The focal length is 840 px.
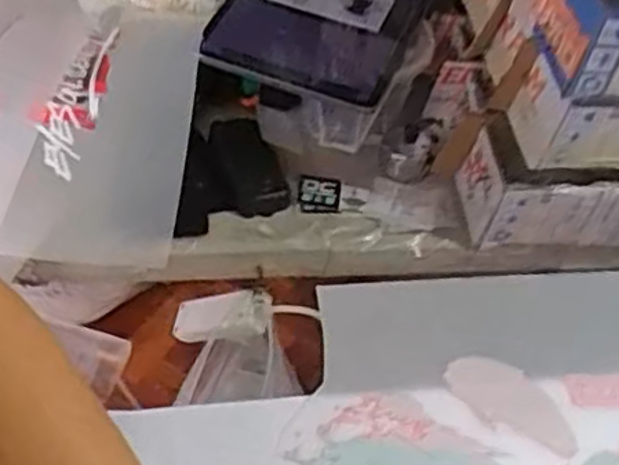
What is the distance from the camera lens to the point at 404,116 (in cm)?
87.2

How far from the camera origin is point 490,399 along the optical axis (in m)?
0.50

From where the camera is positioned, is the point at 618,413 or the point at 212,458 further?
the point at 618,413

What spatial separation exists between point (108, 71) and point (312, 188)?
0.21 m

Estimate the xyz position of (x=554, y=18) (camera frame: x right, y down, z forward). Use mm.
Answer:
(174, -152, 638)

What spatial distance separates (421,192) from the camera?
79.5cm

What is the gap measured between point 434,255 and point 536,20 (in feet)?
0.70

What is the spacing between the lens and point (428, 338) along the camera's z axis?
520mm

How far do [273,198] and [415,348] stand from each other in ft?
0.91

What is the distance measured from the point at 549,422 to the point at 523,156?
0.32m

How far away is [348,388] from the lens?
49.4 cm

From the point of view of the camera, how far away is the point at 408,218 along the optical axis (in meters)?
0.76

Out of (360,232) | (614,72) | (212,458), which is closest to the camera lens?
(212,458)

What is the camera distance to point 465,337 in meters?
0.52

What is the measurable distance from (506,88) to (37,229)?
0.41 metres

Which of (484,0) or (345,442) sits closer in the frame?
(345,442)

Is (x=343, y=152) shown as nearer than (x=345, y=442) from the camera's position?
No

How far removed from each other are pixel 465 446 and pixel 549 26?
0.33 metres

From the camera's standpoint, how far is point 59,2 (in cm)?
79.6

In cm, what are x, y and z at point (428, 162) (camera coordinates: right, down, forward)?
(11.0, -6.5, 81.0)

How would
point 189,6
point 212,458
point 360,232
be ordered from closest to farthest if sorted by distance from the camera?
point 212,458 → point 360,232 → point 189,6

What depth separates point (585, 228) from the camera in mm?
743

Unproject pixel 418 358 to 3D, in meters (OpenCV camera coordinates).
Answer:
(0.065, 0.076, 0.512)
